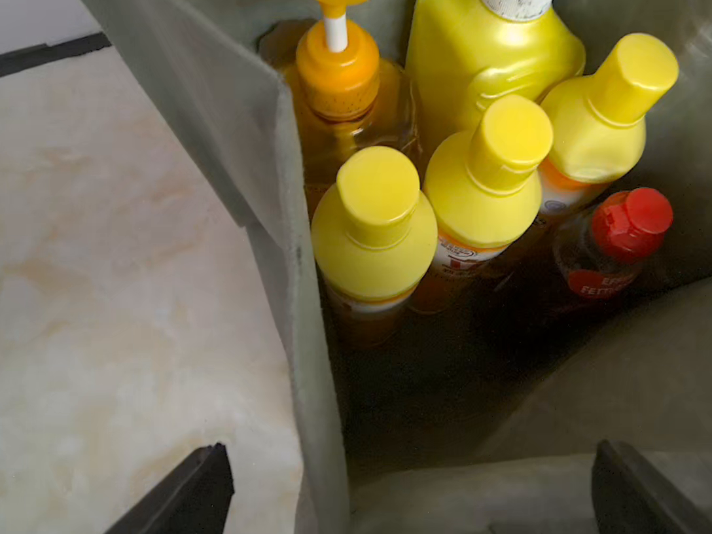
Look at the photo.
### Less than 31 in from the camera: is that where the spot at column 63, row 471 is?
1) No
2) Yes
2

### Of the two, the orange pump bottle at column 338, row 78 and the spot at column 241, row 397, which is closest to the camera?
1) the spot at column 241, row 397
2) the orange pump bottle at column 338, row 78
2

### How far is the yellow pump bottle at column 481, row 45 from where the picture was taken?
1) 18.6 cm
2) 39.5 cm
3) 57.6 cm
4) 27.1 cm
1

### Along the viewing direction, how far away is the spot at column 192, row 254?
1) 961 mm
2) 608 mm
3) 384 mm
3

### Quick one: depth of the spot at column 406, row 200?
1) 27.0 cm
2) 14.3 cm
2

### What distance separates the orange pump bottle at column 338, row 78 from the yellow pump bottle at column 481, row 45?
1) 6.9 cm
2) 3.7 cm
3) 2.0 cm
1

